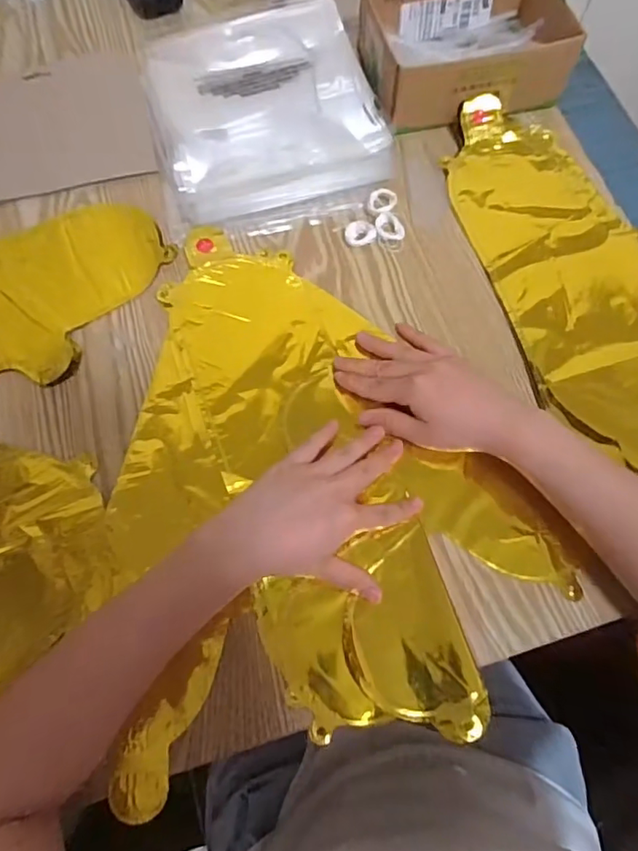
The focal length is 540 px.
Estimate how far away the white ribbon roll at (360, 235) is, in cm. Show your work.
Endpoints: (343, 234), (377, 234)
Actual size ≈ 3.0 cm
Size in pixels = 377 - 343 = 34 px
Distance from the camera = focal length · actual size / size in pixels = 540 · 3.0 / 34 = 47.6 cm
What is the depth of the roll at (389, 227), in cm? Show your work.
Endpoints: (374, 227), (404, 227)
Actual size ≈ 2.6 cm
Size in pixels = 404 - 374 = 30 px
Distance from the camera = focal length · actual size / size in pixels = 540 · 2.6 / 30 = 46.8 cm
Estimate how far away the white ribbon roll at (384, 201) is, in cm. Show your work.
Endpoints: (367, 201), (397, 201)
Actual size ≈ 2.8 cm
Size in pixels = 397 - 367 = 30 px
Distance from the camera = focal length · actual size / size in pixels = 540 · 2.8 / 30 = 50.4 cm
